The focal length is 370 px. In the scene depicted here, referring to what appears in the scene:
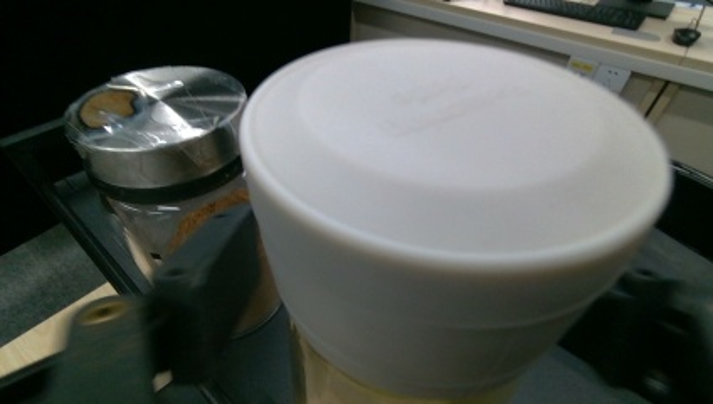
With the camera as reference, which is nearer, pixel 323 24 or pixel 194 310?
pixel 194 310

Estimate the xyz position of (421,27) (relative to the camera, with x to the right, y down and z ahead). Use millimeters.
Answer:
(260, -691, 1449)

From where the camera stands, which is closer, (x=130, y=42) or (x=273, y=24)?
(x=130, y=42)

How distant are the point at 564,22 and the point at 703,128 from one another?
0.550 metres

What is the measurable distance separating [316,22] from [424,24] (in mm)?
427

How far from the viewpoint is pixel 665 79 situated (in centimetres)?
112.6

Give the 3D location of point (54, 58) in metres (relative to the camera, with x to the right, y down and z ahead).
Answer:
(-0.740, -0.353, 0.892)

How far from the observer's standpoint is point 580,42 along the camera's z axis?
1186mm

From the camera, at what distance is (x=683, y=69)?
42.41 inches

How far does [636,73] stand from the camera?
114.9 centimetres

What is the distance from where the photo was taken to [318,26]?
135.3 centimetres

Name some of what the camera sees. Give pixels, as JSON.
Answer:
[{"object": "white lid", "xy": [454, 169]}, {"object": "silver lid", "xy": [158, 127]}]

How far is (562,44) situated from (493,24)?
237 mm

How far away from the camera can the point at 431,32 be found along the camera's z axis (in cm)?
143.7

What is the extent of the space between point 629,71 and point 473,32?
522mm

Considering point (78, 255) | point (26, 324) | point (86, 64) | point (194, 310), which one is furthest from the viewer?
point (78, 255)

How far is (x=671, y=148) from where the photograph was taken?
122.2 cm

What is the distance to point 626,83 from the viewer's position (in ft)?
3.869
